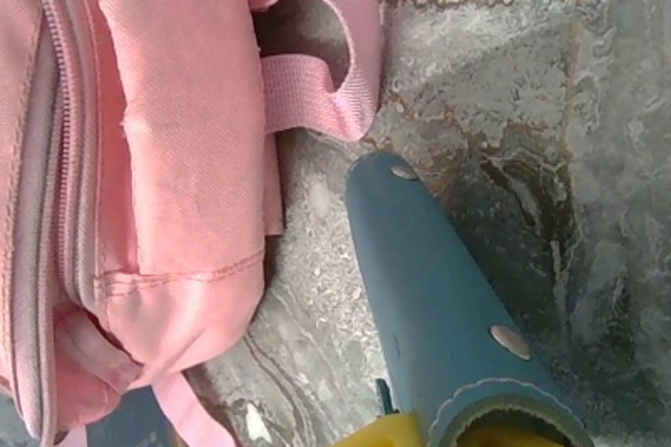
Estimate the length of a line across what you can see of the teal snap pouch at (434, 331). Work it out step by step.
True size ≈ 2.1 cm
Edges: (385, 357), (500, 298)
Size in pixels = √((500 - 385)² + (357 - 298)²) = 129 px
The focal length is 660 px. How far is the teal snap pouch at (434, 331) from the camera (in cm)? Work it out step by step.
Distance = focal length × true size / size in pixels = 660 × 2.1 / 129 = 10.7 cm
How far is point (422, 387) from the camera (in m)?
0.086
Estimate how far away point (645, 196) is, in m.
0.134
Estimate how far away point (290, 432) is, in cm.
26.7
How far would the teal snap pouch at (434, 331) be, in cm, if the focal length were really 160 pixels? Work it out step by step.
Distance = focal length × true size / size in pixels = 160 × 2.1 / 129 = 2.6 cm
